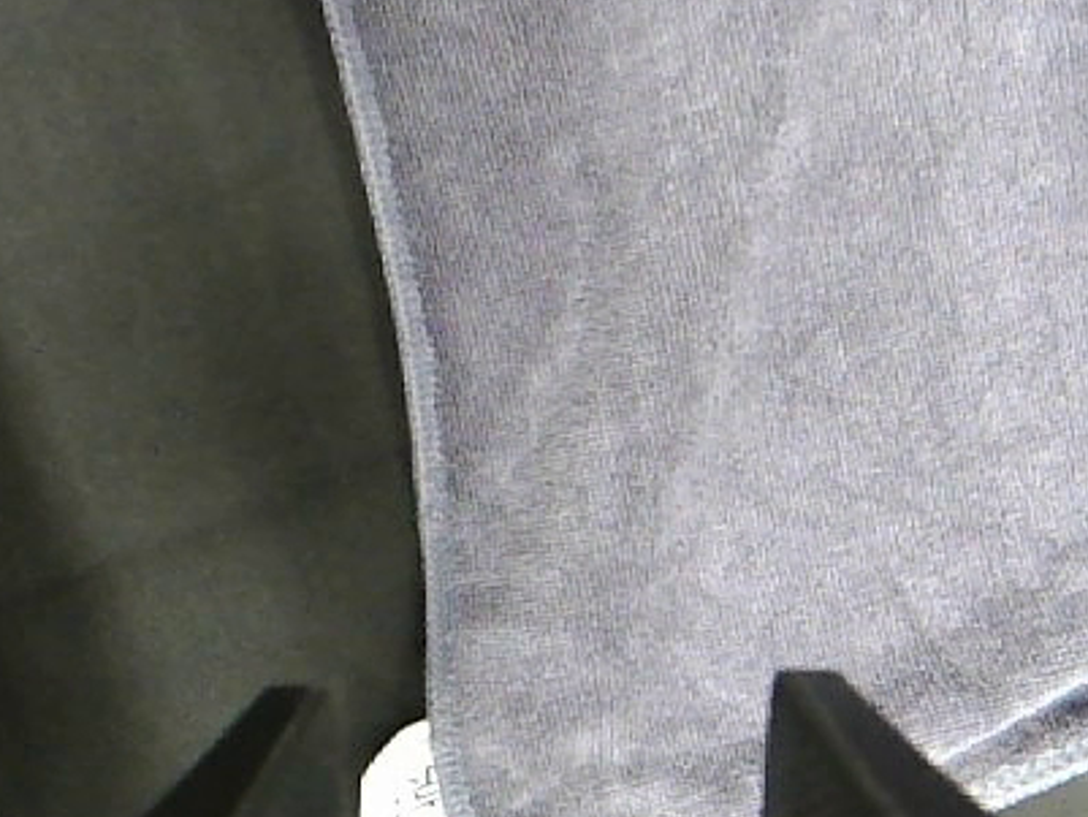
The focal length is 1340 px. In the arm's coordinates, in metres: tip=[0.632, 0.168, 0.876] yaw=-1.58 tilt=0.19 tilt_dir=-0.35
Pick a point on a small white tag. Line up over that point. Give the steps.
Small white tag: at (397, 788)
Spot straight below the gripper: (478, 452)
Offset right in the image ≈ -0.014 m
Offset up in the image ≈ -0.066 m
Image right, in the arm's axes = (cos(yaw), sin(yaw)) = (cos(-1.58), sin(-1.58)) = (-0.009, -1.000)
Image up, in the arm's axes = (-sin(yaw), cos(yaw)) = (1.000, -0.009)
Move = offset right × image right + offset up × image up = -0.014 × (-0.009, -1.000) + (-0.066) × (1.000, -0.009) = (-0.066, 0.015) m
New position = tip + move = (0.632, 0.168) + (-0.066, 0.015) = (0.566, 0.183) m
Length of the move = √((-0.066)² + 0.015²) = 0.068 m
Already lined up (within 0.02 m)? 0.068 ≥ 0.02, so no
